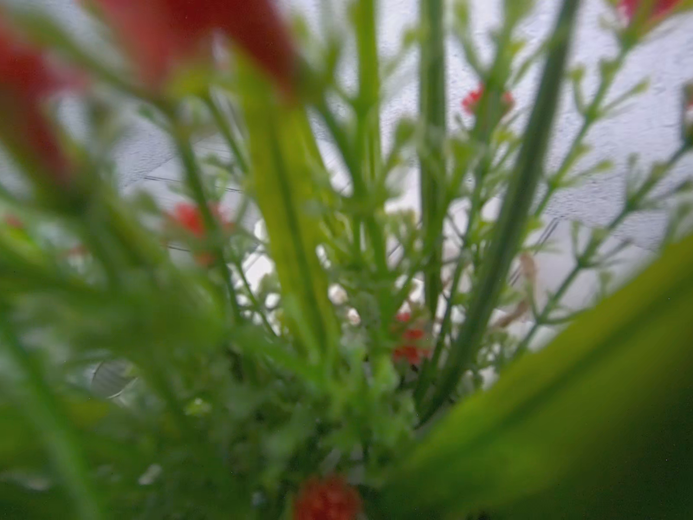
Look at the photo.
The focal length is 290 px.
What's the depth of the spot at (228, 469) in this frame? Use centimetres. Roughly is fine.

8 cm.

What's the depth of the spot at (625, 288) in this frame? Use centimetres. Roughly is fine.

6 cm.

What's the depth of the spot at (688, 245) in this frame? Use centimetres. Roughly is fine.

6 cm.

